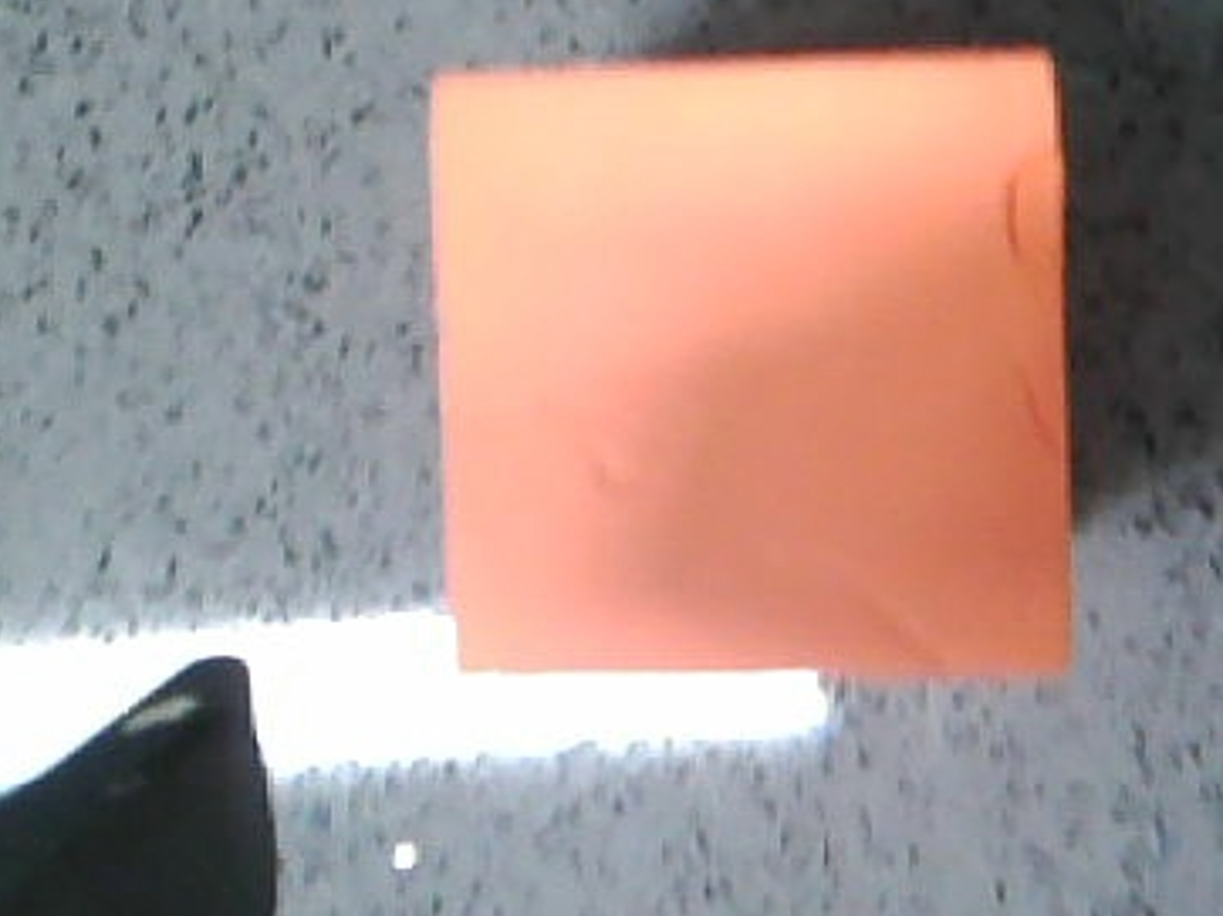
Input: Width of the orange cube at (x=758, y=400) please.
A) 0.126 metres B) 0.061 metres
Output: B
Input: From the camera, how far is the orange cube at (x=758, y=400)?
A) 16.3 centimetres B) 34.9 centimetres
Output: A
